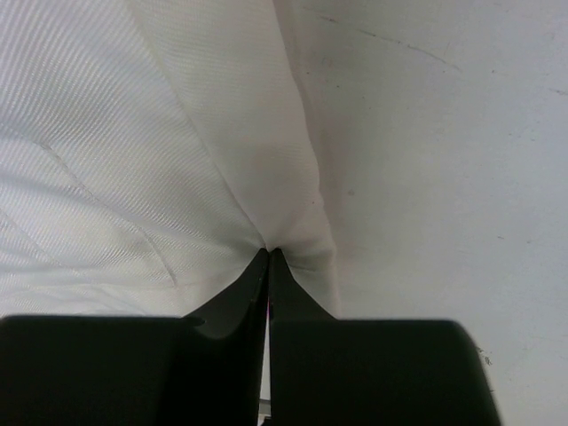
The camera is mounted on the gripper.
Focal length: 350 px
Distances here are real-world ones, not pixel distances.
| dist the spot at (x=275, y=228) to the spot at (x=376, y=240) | 4.2 centimetres. |
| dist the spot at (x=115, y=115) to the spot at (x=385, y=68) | 8.3 centimetres. |
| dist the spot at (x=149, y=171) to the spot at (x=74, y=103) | 3.1 centimetres. |
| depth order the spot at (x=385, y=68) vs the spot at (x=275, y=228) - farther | The spot at (x=275, y=228). |
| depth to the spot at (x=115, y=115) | 11.0 centimetres. |
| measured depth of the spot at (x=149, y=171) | 12.6 centimetres. |
